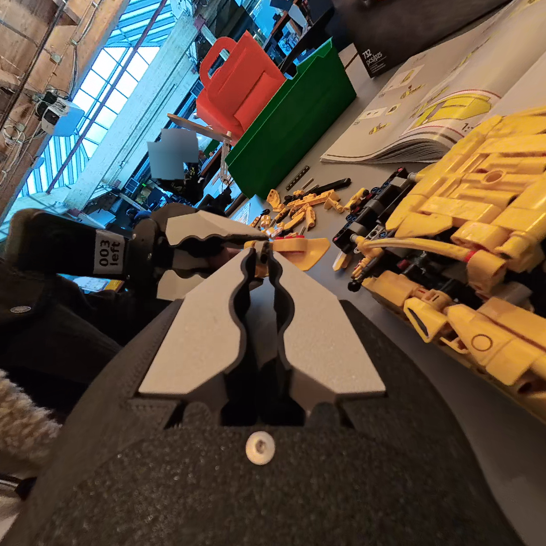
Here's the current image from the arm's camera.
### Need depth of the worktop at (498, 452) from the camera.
Approx. 0.104 m.

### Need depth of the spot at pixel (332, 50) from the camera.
Approx. 0.434 m.

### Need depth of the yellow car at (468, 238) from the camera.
Approx. 0.094 m.

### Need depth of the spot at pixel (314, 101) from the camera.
Approx. 0.468 m.

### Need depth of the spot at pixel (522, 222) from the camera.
Approx. 0.084 m.

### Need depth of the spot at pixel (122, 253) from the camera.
Approx. 0.238 m.

